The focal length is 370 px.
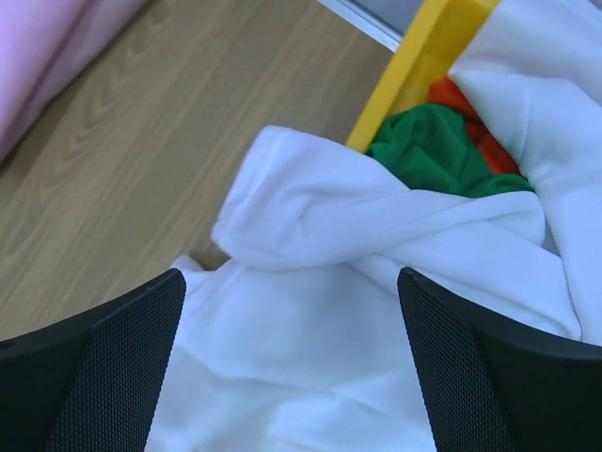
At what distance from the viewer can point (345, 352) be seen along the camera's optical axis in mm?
189

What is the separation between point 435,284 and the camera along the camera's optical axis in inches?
4.85

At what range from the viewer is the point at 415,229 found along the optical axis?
179mm

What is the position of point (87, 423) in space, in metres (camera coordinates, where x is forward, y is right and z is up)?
(0.084, -0.050, -0.045)

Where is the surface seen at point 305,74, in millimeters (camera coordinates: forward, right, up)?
(264, 1, 110)

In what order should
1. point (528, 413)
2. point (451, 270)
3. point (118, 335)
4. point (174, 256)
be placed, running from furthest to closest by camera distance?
1. point (174, 256)
2. point (451, 270)
3. point (118, 335)
4. point (528, 413)

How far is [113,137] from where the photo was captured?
0.269 metres

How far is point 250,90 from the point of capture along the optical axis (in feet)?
0.872

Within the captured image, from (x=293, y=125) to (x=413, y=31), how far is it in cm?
9.9

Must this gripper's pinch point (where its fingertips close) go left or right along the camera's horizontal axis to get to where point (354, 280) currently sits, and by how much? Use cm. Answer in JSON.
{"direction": "right", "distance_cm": 3.2}

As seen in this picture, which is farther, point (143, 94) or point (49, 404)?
point (143, 94)

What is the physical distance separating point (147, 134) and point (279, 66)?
0.355 feet

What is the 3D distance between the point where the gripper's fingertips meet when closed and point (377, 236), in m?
0.053

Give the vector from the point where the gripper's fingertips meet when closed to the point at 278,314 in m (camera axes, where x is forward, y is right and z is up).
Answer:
(0.043, -0.007, -0.025)

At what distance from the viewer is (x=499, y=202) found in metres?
0.187

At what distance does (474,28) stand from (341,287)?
0.173m

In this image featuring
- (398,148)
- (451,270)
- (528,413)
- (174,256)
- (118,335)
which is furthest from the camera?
(174,256)

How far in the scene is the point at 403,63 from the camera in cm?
20.0

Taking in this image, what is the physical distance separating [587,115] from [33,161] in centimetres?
36.3

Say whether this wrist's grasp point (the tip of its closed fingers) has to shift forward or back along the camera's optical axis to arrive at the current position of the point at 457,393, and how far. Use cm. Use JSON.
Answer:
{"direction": "back", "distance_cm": 5.5}

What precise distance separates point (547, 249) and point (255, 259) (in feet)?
0.518

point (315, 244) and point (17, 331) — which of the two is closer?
point (315, 244)

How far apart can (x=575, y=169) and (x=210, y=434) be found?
25.1 cm

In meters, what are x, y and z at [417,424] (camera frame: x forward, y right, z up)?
(0.189, 0.059, -0.101)

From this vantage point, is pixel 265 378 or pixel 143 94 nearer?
pixel 265 378

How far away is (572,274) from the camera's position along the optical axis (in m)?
0.186

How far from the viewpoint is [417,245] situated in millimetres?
181
